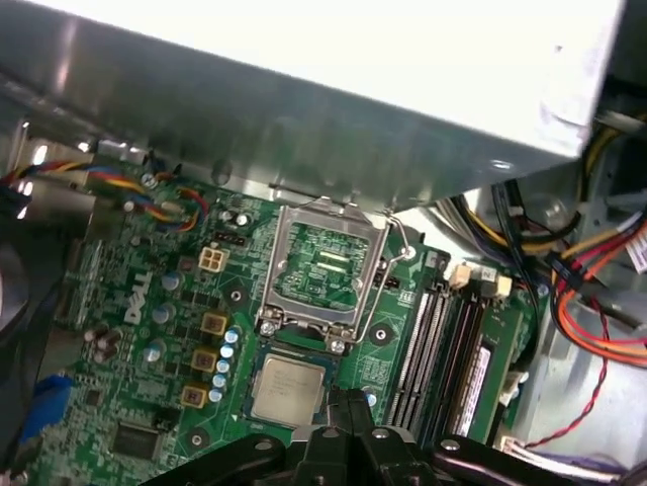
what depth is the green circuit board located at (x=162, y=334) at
Roughly 0.200 m from the viewpoint.
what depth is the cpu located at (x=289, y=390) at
Roughly 0.198 m from the viewpoint.
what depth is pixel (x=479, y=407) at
Roughly 0.178 m from the viewpoint.
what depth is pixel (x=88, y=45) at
Roughly 0.070 m from the viewpoint.
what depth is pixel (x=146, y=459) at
Roughly 0.198 m from the viewpoint.
